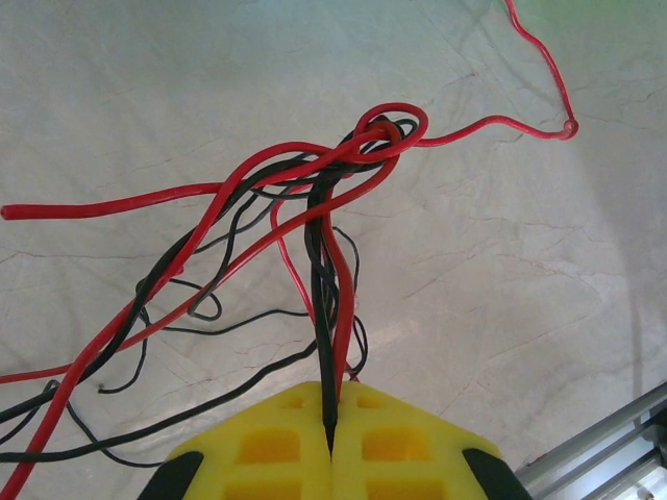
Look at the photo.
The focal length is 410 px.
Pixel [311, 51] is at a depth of 21 cm.
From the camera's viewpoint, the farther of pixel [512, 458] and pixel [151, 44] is pixel [512, 458].
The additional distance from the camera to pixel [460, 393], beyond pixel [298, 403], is 19 cm.
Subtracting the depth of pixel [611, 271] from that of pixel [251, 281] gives -10 cm.
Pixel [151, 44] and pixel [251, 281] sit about 12 cm from each other.
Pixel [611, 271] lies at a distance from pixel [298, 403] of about 33 cm.
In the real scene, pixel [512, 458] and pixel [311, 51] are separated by 30 cm, point to point.
